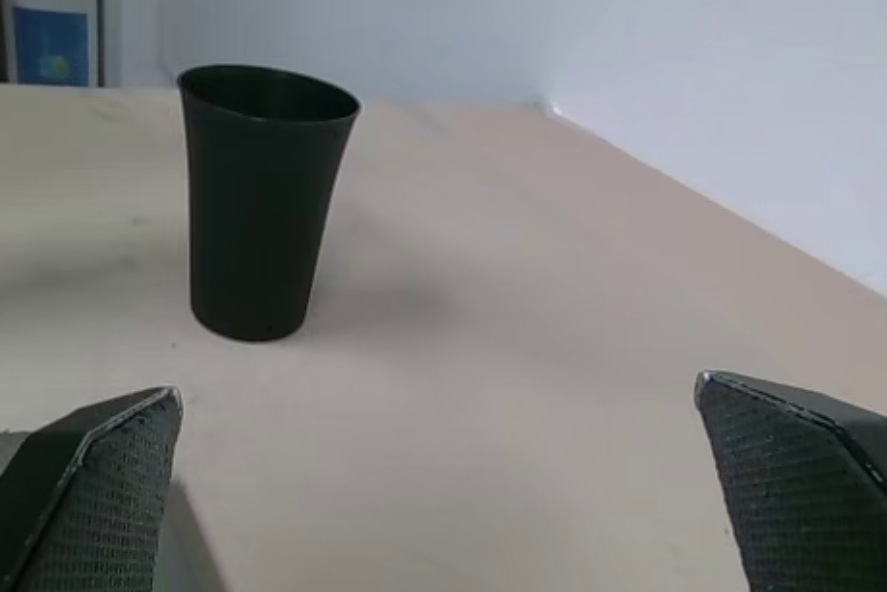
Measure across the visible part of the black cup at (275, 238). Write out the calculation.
Real span ≈ 12.5 cm
Edge pixels: (267, 68), (281, 338)
Apparent span = √((281 - 267)² + (338 - 68)²) = 270 px
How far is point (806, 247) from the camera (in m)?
0.628
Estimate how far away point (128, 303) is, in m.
0.364
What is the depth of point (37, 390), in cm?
30.3
